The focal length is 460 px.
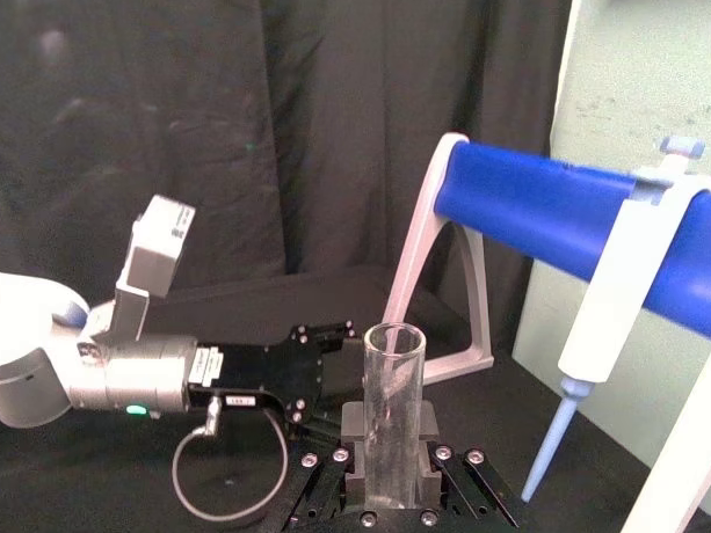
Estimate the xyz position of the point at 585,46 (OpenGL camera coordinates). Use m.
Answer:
(0.375, 0.359, -0.742)

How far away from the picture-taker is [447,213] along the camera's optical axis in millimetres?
422

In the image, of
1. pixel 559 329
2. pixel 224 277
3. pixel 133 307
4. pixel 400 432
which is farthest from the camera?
pixel 559 329

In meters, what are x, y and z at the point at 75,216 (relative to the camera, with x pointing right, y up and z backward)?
(-0.413, 0.075, -0.667)

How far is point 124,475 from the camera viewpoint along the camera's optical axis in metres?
0.394

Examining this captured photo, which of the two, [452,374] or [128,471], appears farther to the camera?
[452,374]

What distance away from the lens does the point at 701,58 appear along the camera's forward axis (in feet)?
1.941

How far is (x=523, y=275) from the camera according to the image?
94.9 centimetres

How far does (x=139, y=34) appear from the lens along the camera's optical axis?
60.2 centimetres

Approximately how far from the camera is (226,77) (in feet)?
2.145

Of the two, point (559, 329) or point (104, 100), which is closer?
point (104, 100)

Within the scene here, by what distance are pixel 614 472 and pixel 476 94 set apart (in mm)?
608

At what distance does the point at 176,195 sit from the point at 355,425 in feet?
2.095

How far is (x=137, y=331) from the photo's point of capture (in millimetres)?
290

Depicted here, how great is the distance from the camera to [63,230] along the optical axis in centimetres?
66.9

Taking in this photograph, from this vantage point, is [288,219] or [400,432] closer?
[400,432]

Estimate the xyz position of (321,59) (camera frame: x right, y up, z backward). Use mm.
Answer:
(-51, 316, -694)

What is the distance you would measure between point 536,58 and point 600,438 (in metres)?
0.606

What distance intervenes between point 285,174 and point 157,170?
0.196 m

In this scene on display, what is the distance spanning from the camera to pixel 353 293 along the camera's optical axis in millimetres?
748

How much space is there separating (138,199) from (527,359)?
84.2 cm

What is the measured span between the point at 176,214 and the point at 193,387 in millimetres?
140

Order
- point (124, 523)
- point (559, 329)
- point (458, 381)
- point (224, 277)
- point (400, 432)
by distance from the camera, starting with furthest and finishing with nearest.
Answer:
point (559, 329) → point (224, 277) → point (458, 381) → point (124, 523) → point (400, 432)
